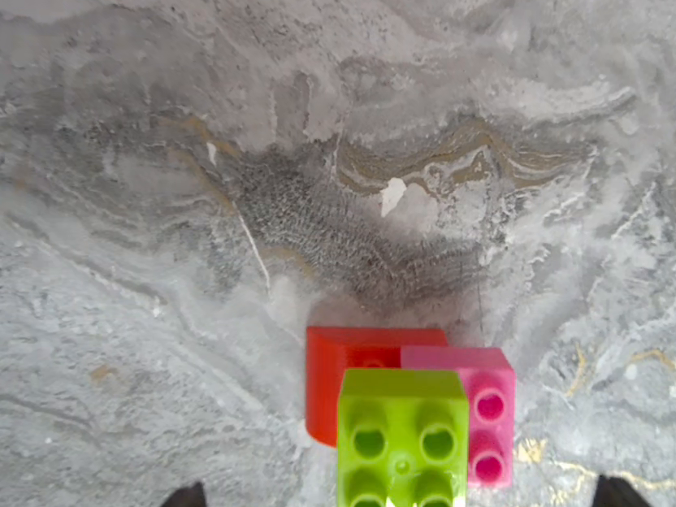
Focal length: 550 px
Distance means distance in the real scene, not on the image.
- Estimate the distance that separates the spot at pixel column 7, row 473 and the spot at pixel column 249, row 184. Tell me briefly.
- Around 12.5 cm, point to point.
- Find the real distance, not the image one, between the spot at pixel column 202, row 159 and the spot at pixel column 106, row 71. Answer in a sentence.
- My estimate is 4.2 cm.
- Between the spot at pixel column 355, row 496 and the spot at pixel column 123, row 137, what's the distance? Tell me briefly.
- Straight line: 12.9 cm.
- At what distance from the camera does the spot at pixel column 202, row 159 appear? Answer in a sentence.
- That's 18.7 cm.
